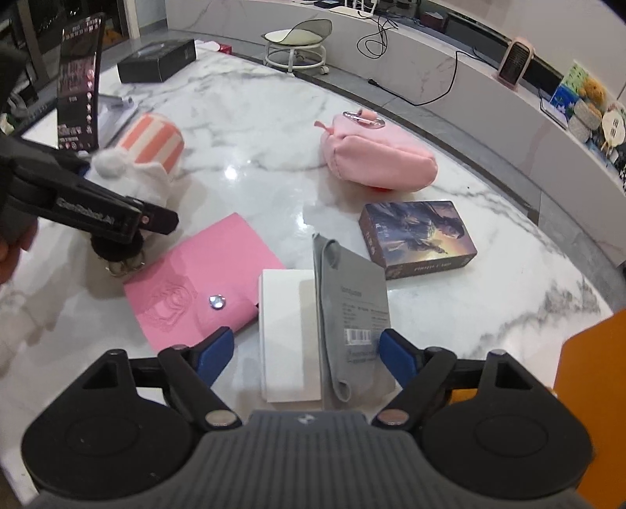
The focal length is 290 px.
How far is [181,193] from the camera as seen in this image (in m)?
0.246

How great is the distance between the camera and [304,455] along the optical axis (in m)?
0.046

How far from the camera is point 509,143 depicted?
96.5 centimetres

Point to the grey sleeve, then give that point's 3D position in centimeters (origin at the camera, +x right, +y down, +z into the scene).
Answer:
(348,309), at (1.8, 2.1, 13.2)

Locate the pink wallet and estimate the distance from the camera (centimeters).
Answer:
[198, 281], 18.4 centimeters

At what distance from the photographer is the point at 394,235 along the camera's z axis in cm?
21.2

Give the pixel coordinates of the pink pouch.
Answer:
(375, 156)

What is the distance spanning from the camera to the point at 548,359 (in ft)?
0.641

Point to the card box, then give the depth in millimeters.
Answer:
(419, 238), 214 millimeters

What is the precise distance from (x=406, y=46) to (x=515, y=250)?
1180 mm

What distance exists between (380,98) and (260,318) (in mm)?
1273

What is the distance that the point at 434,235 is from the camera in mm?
217

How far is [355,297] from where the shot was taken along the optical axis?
13.6cm

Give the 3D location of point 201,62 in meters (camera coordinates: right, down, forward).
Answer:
(-0.184, -0.348, 0.397)

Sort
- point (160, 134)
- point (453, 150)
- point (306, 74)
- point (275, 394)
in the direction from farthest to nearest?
point (306, 74)
point (453, 150)
point (160, 134)
point (275, 394)

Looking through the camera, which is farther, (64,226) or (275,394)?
(64,226)

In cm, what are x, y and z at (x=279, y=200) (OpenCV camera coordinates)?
(-2.5, -5.5, 25.0)

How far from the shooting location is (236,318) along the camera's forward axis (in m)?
0.175

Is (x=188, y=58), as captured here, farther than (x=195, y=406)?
Yes

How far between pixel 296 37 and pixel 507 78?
90.0cm

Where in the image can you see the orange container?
(591,395)

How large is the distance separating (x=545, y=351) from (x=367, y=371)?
21.2 centimetres
